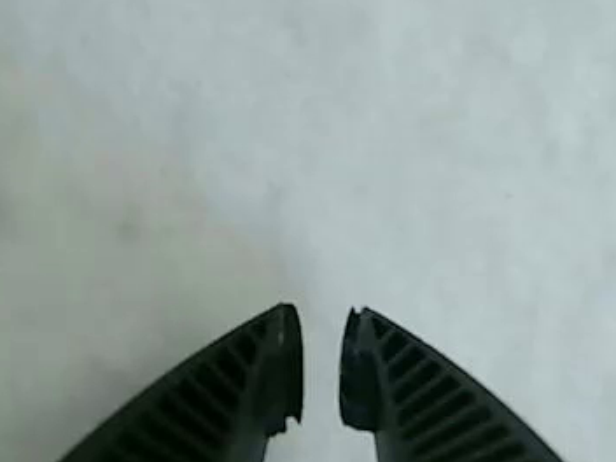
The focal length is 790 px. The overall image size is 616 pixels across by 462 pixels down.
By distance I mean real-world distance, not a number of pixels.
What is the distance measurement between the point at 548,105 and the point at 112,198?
0.093m

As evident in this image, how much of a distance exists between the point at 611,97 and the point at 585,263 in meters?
0.037

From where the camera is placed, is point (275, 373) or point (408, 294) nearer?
point (275, 373)

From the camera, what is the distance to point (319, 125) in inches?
6.42

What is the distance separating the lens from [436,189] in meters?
0.164

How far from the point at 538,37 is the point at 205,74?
0.235 feet

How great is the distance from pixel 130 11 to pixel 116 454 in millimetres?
94

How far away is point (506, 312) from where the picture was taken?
16.6 centimetres

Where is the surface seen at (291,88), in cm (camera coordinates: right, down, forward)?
(-0.3, -2.9, 16.3)

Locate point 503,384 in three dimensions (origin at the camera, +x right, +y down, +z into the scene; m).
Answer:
(0.042, 0.033, 0.166)

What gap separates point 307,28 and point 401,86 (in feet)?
0.075

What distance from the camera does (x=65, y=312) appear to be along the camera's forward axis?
0.152 m

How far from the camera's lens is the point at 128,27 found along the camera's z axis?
15.8 cm

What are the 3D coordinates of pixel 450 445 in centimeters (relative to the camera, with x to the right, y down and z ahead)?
(1.8, 2.7, 9.8)

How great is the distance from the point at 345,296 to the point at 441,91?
4.9 cm

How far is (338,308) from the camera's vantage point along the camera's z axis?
0.161m

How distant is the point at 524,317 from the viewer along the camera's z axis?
0.545 feet

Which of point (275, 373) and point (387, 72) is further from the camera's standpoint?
point (387, 72)

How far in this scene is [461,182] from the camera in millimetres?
165

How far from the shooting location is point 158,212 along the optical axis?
15.6 cm
